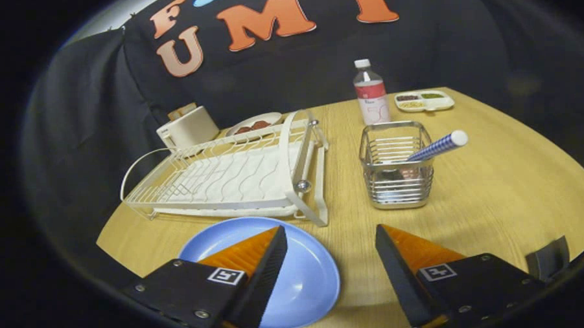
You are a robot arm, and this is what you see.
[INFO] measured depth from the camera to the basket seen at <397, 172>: 188 millimetres
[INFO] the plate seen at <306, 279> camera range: 173 millimetres
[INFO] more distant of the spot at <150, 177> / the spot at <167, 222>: the spot at <150, 177>
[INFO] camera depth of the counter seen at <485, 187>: 186 millimetres
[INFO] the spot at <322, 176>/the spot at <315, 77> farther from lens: the spot at <315, 77>
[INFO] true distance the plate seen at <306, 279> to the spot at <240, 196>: 212 millimetres
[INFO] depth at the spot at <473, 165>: 227 millimetres
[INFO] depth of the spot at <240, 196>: 345 millimetres
